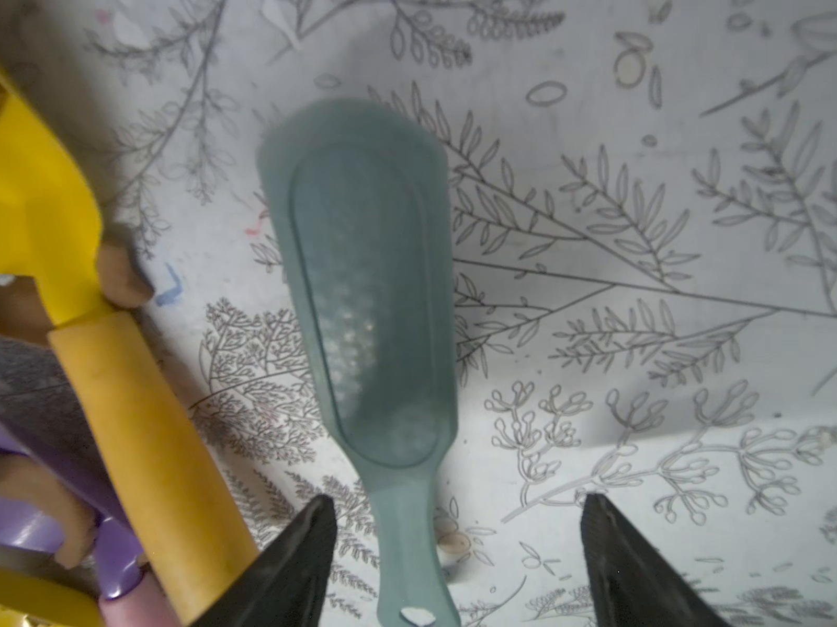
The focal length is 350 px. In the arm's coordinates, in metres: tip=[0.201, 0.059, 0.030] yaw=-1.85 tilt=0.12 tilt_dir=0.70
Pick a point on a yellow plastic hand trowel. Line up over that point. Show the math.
Yellow plastic hand trowel: pixel (196, 543)
Spot straight below the gripper: (468, 446)
Error right in the picture ≈ -0.080 m
Error up in the picture ≈ -0.017 m
Picture right, in the arm's axes = (cos(yaw), sin(yaw)) = (cos(-1.85), sin(-1.85)) = (-0.276, -0.961)
Picture up, in the arm's axes = (-sin(yaw), cos(yaw)) = (0.961, -0.276)
Move = error right * picture right + error up * picture up = -0.080 * (-0.276, -0.961) + (-0.017) * (0.961, -0.276) = (0.006, 0.082) m
Target = tip + move = (0.201, 0.059) + (0.006, 0.082) = (0.207, 0.141) m
Distance to move = sqrt(0.006^2 + 0.082^2) = 0.082 m
Already lined up (within 0.02 m)? 0.082 >= 0.02, so no
